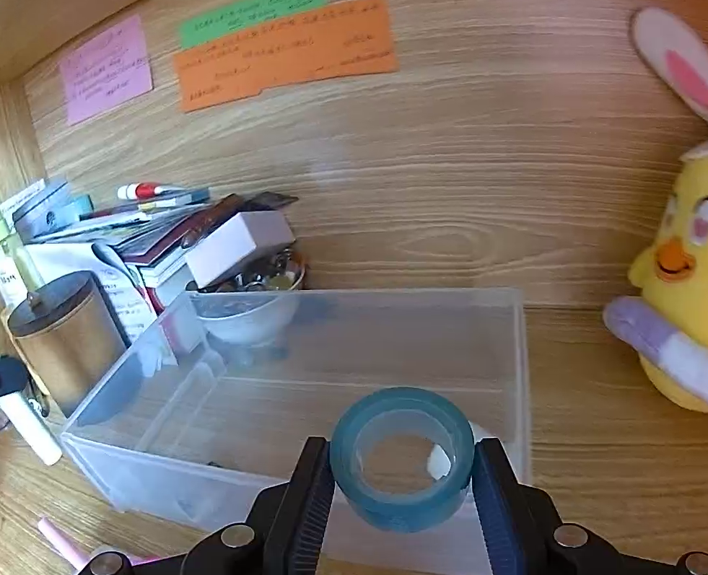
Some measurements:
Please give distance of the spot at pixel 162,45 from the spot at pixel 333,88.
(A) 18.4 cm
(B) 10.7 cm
A
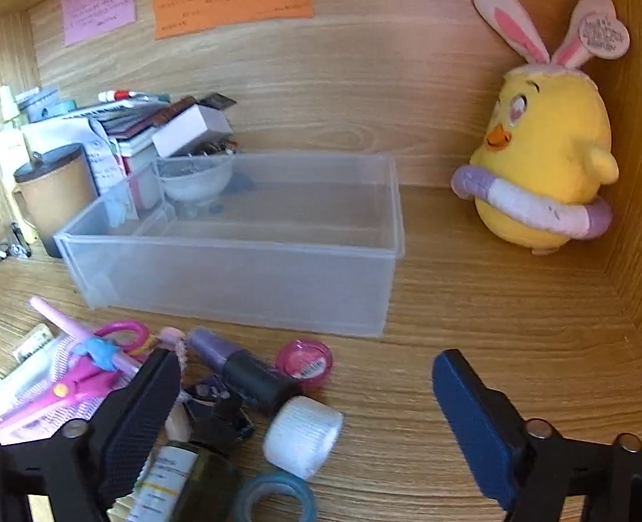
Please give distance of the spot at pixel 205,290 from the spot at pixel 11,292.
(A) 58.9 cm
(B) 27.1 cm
B
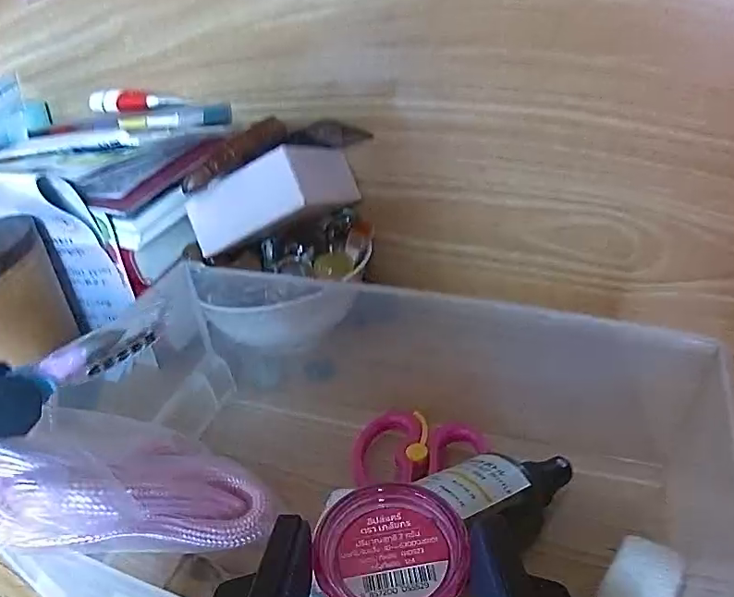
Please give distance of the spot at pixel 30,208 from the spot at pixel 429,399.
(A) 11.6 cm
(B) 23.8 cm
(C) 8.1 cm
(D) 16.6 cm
B
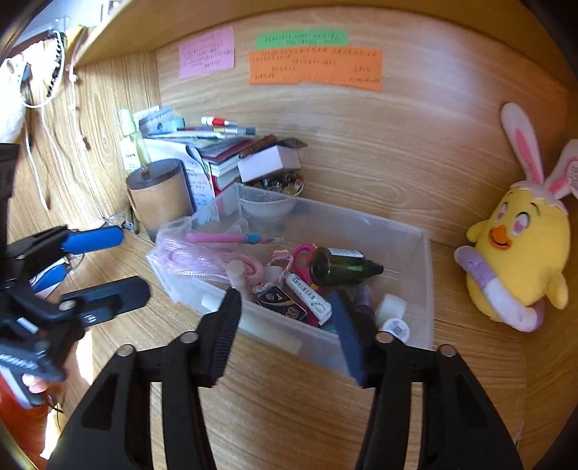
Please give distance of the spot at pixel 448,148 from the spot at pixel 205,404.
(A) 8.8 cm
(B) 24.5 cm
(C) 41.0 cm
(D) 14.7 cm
C
